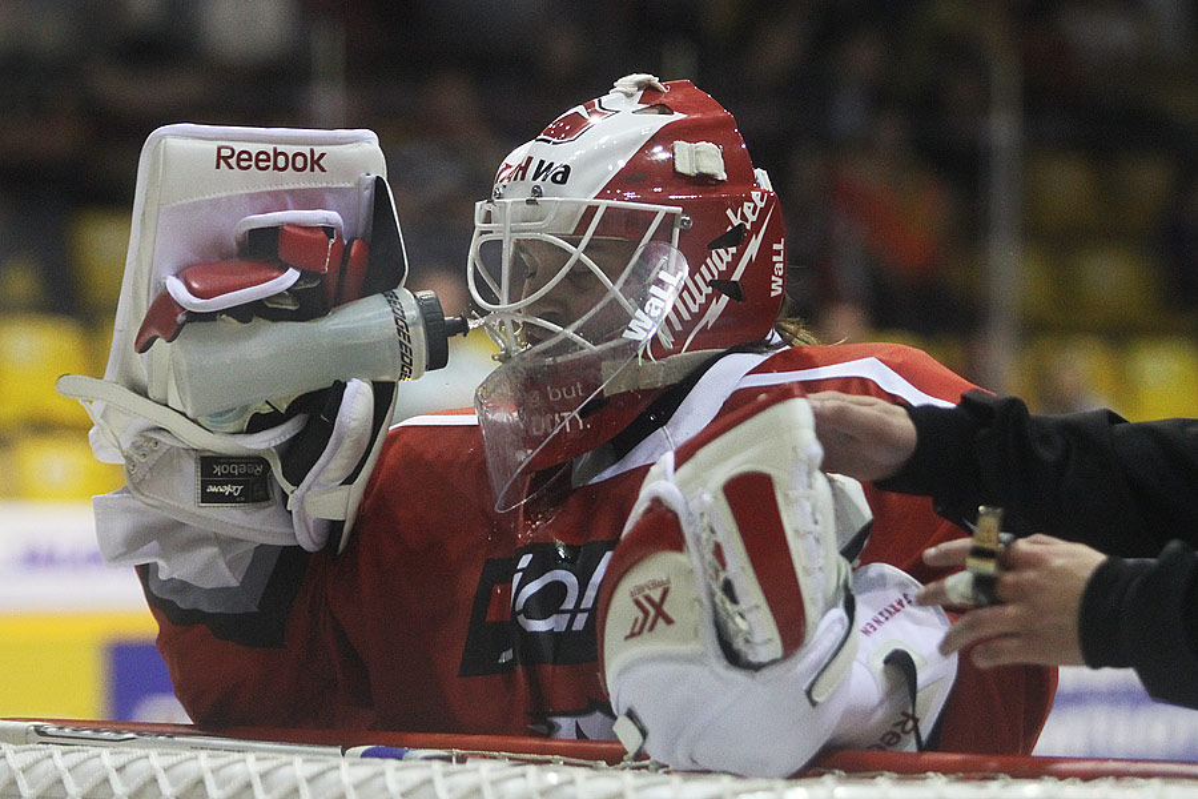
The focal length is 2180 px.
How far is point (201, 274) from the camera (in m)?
1.75
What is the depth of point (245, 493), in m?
1.84
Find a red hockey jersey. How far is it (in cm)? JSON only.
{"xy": [521, 590], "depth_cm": 182.6}
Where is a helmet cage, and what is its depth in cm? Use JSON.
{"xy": [569, 352], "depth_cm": 181.4}
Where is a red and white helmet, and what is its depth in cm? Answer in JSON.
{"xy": [619, 255], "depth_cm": 183.4}
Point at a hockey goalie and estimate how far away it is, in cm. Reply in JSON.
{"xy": [531, 489], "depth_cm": 187.3}
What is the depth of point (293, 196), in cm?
181.9
